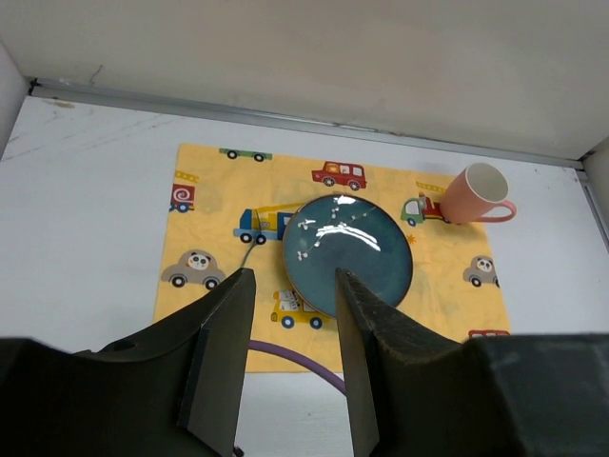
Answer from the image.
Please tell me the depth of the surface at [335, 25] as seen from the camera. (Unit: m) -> 0.549
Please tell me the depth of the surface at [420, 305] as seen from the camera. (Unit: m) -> 0.602
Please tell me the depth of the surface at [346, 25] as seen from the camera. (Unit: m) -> 0.550
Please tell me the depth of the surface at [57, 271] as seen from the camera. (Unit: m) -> 0.500
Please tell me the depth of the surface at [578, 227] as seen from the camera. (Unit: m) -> 0.764
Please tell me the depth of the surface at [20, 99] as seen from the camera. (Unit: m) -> 0.603
